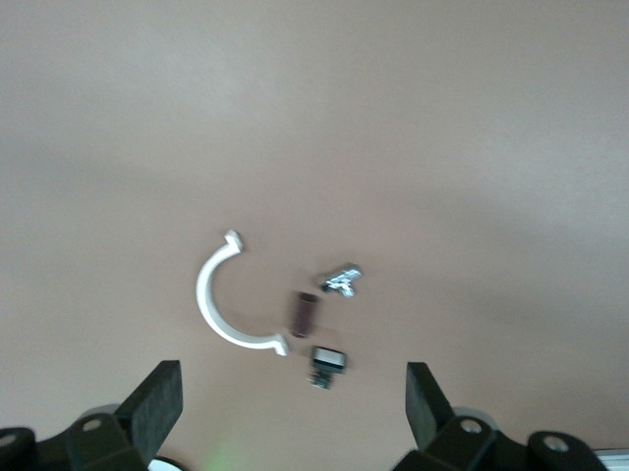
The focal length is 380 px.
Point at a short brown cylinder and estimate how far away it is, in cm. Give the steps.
Position in the image: (307, 301)
Edges: (300, 336), (309, 293)
Size in pixels = sqrt((309 - 300)**2 + (336 - 293)**2) = 44 px
Physical size ~ 6.5 cm
Depth = focal length * physical size / size in pixels = 380 * 6.5 / 44 = 56.1 cm
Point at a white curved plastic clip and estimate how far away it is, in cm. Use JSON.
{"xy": [276, 340], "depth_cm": 57.1}
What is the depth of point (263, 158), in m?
0.522
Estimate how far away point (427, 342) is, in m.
0.574
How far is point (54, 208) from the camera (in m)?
0.563
